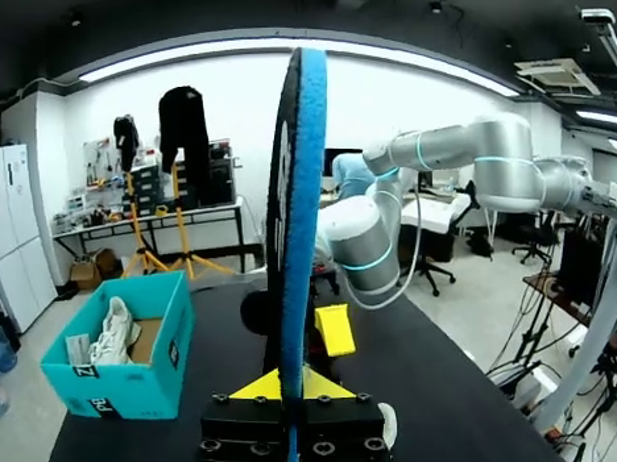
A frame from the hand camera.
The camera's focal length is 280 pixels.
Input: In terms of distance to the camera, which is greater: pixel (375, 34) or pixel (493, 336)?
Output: pixel (375, 34)
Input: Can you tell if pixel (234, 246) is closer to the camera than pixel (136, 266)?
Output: no
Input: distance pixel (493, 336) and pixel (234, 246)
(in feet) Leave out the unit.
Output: 9.7
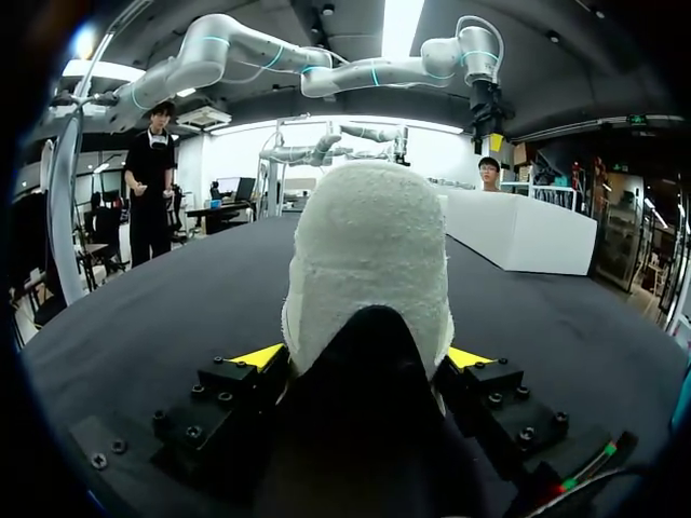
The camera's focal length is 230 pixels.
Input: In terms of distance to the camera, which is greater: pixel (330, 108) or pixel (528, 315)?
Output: pixel (330, 108)
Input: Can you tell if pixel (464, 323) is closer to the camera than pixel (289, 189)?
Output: yes
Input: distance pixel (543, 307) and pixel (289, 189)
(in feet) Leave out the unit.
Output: 15.8
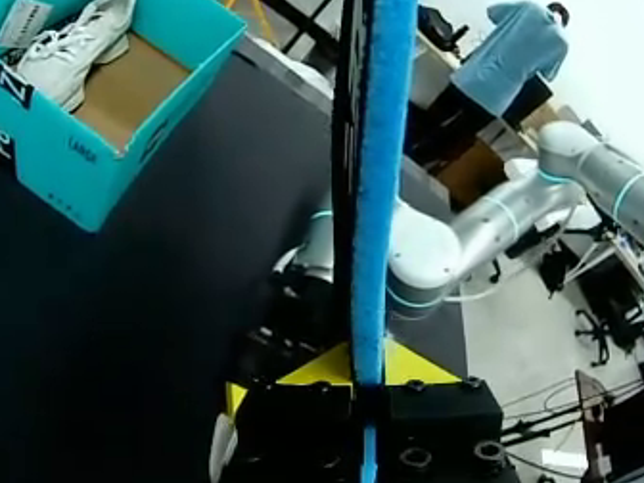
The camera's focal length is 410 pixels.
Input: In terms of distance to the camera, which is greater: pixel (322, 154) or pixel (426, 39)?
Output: pixel (426, 39)
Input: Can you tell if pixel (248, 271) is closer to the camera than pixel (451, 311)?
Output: yes
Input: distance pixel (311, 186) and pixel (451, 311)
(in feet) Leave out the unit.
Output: 1.3
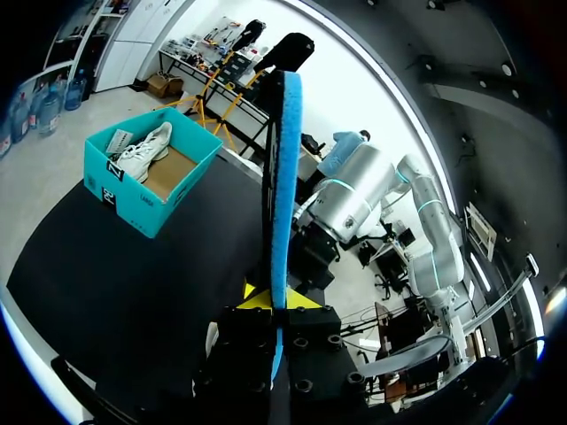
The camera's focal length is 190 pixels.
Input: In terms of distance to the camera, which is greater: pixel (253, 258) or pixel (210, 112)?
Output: pixel (210, 112)
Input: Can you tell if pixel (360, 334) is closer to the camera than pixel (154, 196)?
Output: no
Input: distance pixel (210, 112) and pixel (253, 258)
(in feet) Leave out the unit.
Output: 10.4
